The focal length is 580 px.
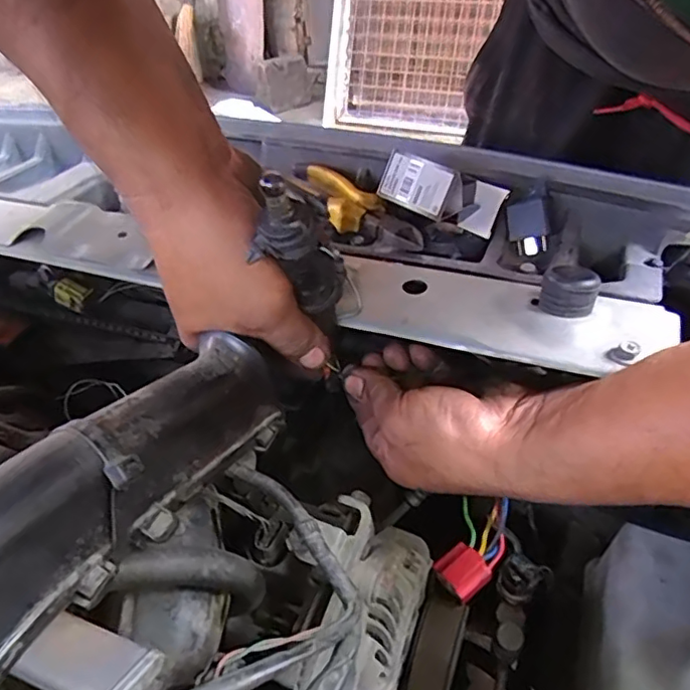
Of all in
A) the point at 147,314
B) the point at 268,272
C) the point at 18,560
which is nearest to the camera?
the point at 18,560

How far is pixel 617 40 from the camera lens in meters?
0.380

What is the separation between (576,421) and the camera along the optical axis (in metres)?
0.283

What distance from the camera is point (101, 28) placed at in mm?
232

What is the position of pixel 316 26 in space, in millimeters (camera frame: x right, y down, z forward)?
(-130, -1446, 2614)

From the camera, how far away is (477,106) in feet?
1.851

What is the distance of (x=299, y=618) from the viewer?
1.165ft

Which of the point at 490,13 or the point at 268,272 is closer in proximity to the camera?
the point at 268,272

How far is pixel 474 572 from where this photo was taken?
37.9cm

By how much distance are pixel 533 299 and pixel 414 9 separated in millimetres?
2164

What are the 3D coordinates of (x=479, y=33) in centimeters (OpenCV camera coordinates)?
(49.1, -113.8, 210.3)

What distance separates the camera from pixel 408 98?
7.309 ft

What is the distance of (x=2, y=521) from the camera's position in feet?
0.623

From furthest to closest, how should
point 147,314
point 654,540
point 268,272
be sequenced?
point 147,314 > point 654,540 > point 268,272

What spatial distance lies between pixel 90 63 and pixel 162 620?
25.3 cm

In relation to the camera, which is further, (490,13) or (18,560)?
(490,13)

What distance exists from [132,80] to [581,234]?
12.27 inches

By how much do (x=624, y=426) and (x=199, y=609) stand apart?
0.729ft

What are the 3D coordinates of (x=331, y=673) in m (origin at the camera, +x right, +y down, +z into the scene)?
(-0.006, 0.151, 0.265)

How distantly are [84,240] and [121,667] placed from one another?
0.303 meters

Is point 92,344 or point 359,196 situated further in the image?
point 92,344

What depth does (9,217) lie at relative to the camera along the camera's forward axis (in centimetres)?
48.0

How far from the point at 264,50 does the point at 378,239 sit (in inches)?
101.96
